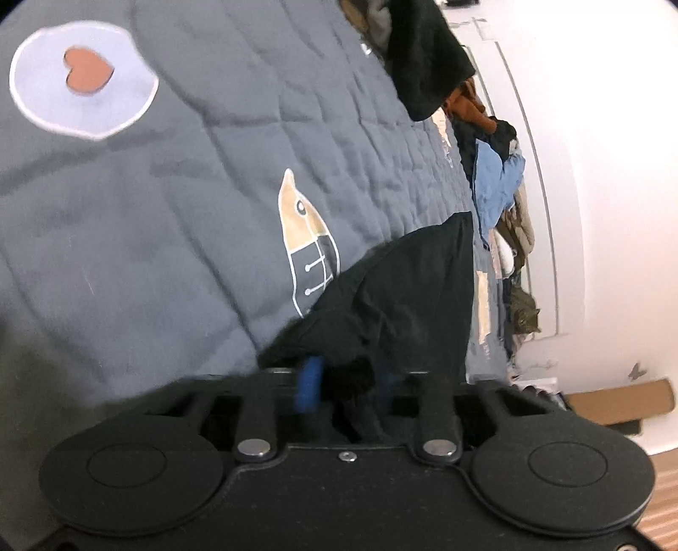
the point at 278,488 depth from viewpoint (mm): 48
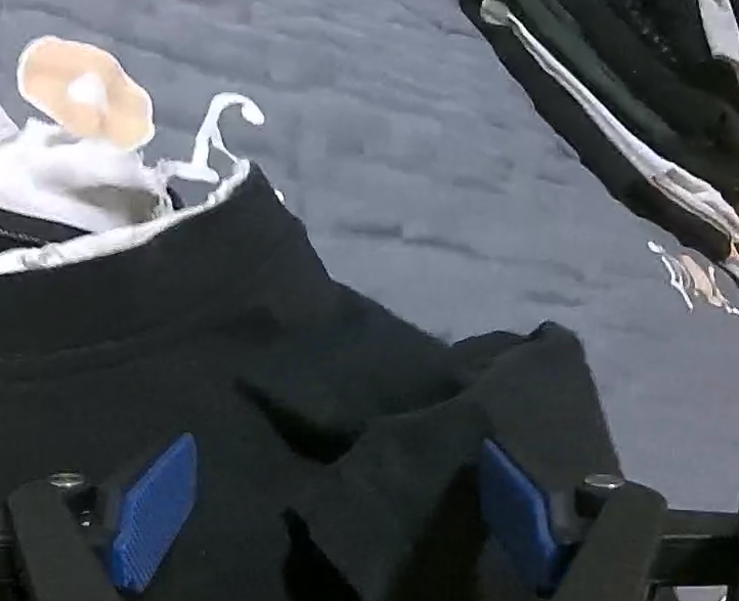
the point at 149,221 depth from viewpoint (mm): 212
